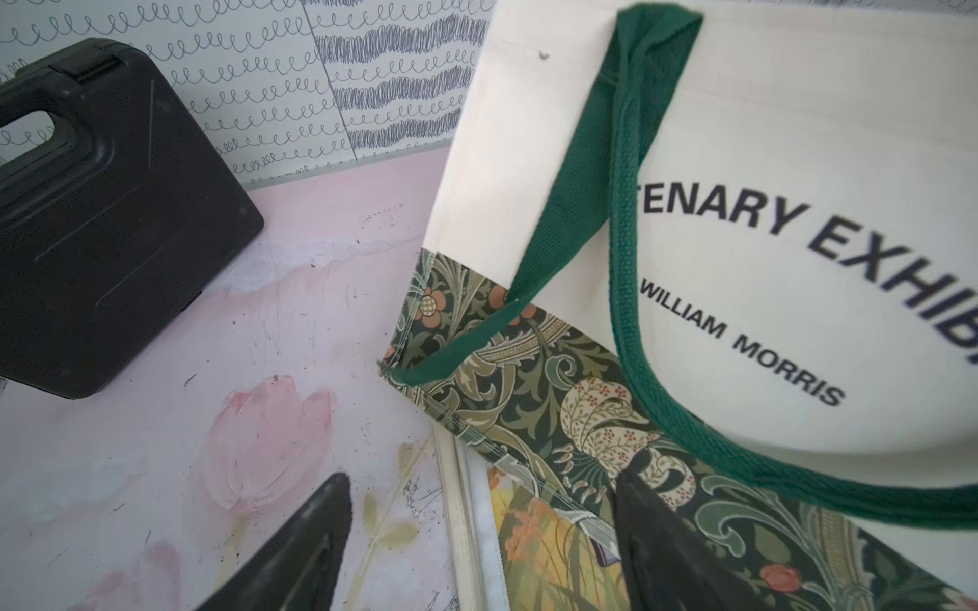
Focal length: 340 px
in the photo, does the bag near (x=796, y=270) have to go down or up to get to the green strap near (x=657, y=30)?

up

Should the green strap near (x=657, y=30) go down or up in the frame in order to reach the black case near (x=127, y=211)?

down

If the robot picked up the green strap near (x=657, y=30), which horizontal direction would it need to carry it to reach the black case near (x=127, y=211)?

left

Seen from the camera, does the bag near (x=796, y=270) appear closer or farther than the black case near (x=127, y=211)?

closer

